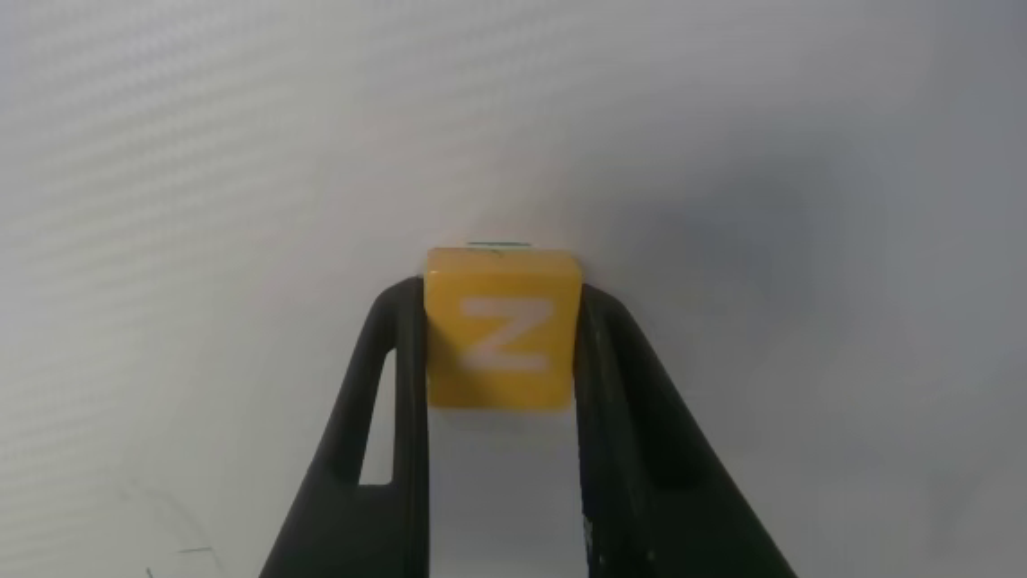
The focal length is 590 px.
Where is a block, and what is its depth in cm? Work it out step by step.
Pixel: (501, 293)
Edges: (502, 248), (502, 408)
Span in the image = 408 − 248 = 160 px
Actual span ≈ 3.3 cm
Distance from the camera = focal length × actual span ÷ span in the image = 590 × 3.3 ÷ 160 = 12.2 cm
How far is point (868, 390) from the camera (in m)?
0.135
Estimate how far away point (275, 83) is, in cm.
11.0
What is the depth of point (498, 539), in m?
0.152
